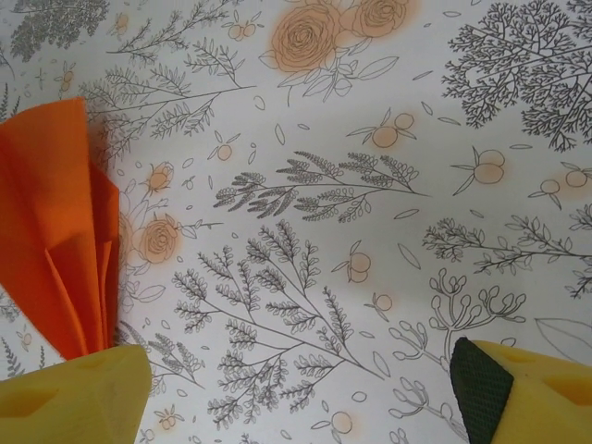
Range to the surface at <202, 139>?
8.4 inches from the camera.

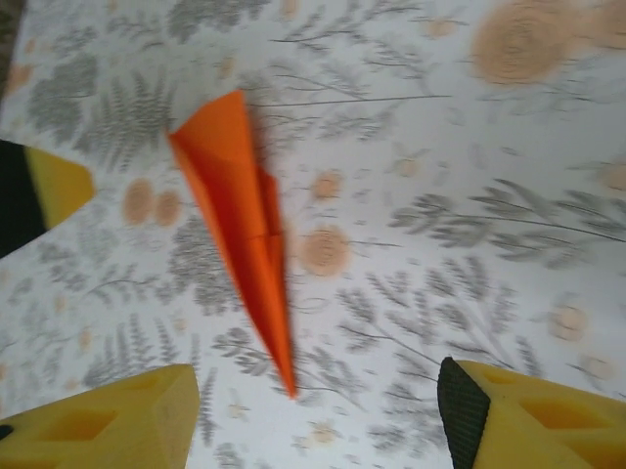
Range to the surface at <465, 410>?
3.2 inches from the camera.

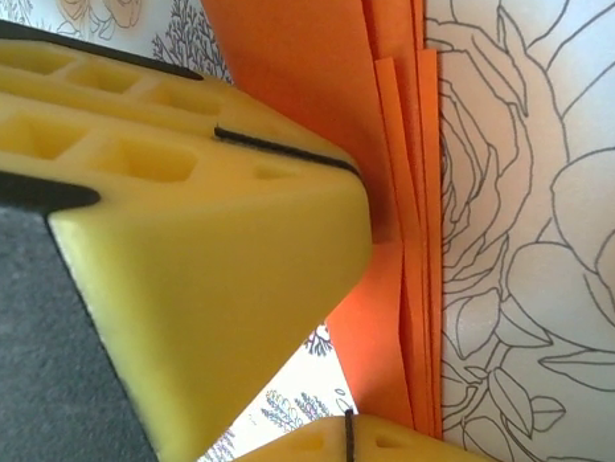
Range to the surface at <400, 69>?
2.7 inches from the camera.

